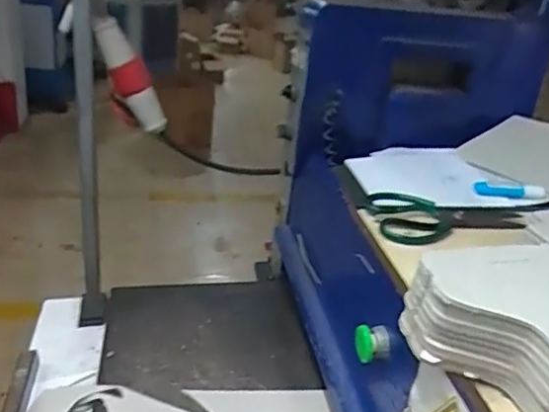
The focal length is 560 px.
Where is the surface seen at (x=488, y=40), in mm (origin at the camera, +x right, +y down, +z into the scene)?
(389, -301, 1028)

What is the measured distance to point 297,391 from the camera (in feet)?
2.756

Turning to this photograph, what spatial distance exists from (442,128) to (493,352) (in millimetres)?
689

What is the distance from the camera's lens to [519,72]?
3.508 feet

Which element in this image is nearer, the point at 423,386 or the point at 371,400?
the point at 423,386

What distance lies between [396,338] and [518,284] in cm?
17.5

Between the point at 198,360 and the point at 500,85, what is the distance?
750mm

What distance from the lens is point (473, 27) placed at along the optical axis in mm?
1018

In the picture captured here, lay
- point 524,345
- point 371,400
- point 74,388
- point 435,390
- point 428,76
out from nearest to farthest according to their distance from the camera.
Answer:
point 524,345 < point 435,390 < point 371,400 < point 74,388 < point 428,76

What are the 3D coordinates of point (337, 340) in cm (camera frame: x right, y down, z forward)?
(8.5, 18.2, 76.3)

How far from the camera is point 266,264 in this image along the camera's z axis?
1.179 meters

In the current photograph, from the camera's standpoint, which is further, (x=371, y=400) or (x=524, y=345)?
(x=371, y=400)

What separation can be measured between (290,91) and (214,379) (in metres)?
0.510

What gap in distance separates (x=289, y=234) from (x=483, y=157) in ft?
1.179

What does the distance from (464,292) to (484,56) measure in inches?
28.68

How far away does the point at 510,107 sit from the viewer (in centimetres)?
111.3

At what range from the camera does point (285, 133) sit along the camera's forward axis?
1047 millimetres

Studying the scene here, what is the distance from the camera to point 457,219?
0.719 metres

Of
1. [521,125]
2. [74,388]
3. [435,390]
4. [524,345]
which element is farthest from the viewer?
[521,125]

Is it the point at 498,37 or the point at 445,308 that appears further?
the point at 498,37

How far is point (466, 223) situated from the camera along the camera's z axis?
0.719m

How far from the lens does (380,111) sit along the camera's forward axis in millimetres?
974

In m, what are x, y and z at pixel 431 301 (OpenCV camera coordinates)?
(0.127, 0.078, 0.459)
